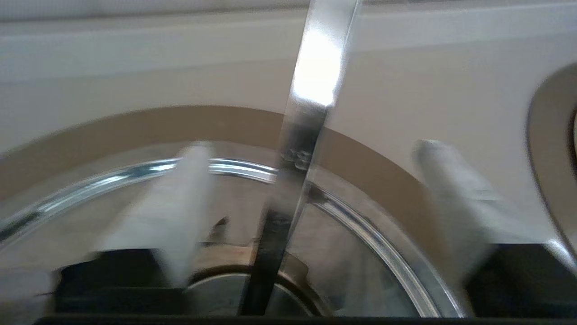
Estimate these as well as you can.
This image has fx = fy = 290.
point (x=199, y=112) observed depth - 19.0 cm
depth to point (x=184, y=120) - 18.5 cm
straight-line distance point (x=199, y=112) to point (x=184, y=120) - 1.1 cm
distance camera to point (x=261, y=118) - 19.2 cm
